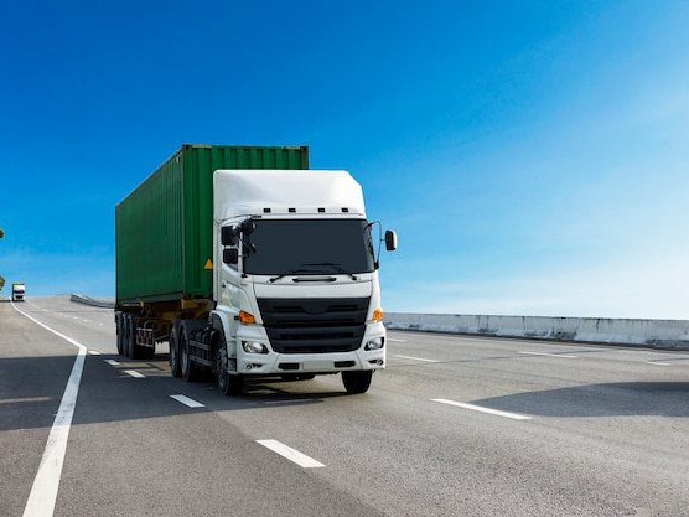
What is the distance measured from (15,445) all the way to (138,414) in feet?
7.80

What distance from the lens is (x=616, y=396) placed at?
40.6ft

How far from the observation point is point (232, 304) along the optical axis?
488 inches

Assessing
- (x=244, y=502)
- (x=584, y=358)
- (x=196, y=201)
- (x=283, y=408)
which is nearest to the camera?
(x=244, y=502)

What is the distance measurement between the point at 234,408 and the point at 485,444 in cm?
423

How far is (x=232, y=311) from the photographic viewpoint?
12.3 meters

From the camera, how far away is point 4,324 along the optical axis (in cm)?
4800

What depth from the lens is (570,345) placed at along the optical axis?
25.7 m

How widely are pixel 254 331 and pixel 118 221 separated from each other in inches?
574

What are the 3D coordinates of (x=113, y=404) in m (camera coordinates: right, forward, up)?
(-3.25, 12.09, -2.06)

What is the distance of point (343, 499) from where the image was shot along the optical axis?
5965 mm

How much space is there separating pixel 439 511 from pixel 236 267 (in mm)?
7205

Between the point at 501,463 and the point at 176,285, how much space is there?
31.9ft

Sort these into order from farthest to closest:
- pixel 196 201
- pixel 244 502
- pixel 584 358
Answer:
pixel 584 358, pixel 196 201, pixel 244 502

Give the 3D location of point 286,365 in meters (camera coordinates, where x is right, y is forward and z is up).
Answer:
(-0.79, 11.71, -1.46)

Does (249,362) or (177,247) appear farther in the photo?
(177,247)

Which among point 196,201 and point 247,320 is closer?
point 247,320

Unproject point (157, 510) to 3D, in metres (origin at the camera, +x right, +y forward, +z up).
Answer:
(-1.26, 5.82, -1.70)

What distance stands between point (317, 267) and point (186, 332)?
413cm

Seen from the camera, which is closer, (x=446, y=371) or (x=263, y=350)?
(x=263, y=350)

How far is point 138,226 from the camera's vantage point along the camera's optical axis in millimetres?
21060

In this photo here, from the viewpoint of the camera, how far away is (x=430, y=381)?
1470 centimetres

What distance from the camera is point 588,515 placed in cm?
549
